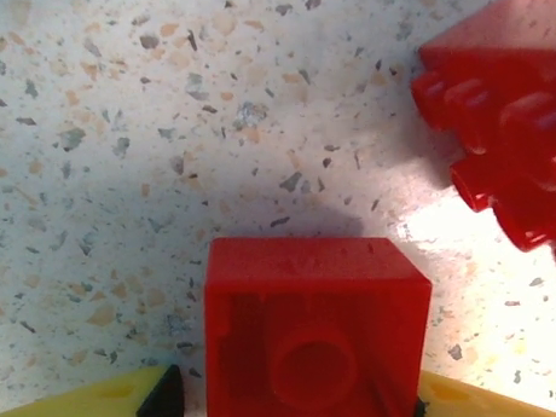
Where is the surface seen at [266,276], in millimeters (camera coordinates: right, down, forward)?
(-2, 10, 67)

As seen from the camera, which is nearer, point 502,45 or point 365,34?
point 502,45

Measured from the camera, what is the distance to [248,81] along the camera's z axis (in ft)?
0.256

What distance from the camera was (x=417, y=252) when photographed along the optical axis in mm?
89

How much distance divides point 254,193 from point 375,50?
32 millimetres

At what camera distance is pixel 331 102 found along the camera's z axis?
80 millimetres

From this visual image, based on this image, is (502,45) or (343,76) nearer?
(502,45)

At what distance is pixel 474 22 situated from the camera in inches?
2.89

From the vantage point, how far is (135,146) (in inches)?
3.12

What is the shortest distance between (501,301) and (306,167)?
0.049 m

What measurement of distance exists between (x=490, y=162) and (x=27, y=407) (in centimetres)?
7.6

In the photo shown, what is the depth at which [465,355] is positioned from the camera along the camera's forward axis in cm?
9.7

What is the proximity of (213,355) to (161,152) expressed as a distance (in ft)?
0.115

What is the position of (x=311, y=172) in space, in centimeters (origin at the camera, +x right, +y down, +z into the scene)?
(0.6, -0.6, 8.3)

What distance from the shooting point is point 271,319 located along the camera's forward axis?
0.217 feet

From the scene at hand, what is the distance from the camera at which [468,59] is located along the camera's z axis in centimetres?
6.3
